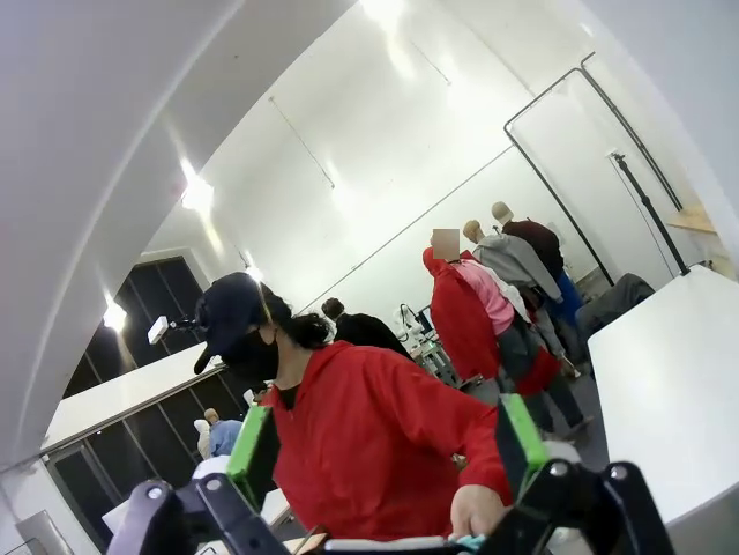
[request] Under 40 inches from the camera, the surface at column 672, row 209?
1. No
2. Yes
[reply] 1.
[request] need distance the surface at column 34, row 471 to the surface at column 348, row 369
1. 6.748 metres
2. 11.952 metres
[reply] 1.
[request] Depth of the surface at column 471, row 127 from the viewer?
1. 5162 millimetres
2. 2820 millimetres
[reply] 1.
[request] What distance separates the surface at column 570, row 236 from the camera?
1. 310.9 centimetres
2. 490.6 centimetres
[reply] 2.
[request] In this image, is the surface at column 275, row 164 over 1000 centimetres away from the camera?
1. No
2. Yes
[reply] 1.
